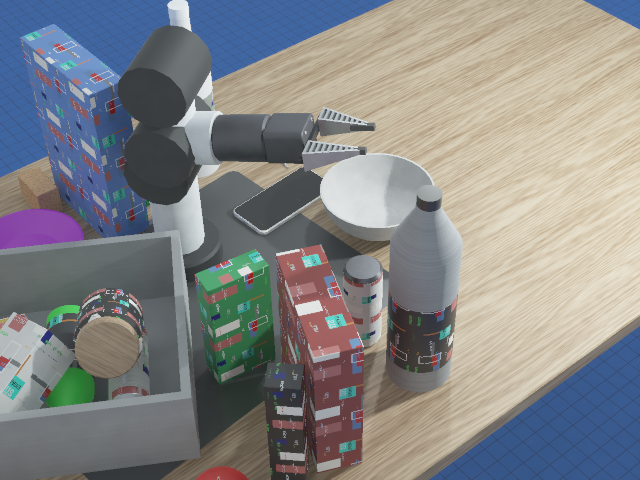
**Question:** Depth estimate for the box near column 236, row 315, please. A rough figure will do.
**Answer:** ~1.4 m.

**Question:** Depth estimate for pixel column 111, row 103, please. A rough figure will do.
**Answer:** ~1.5 m.

**Question:** Depth estimate for the bowl near column 372, row 193, please. A rough figure will do.
**Answer:** ~1.7 m.

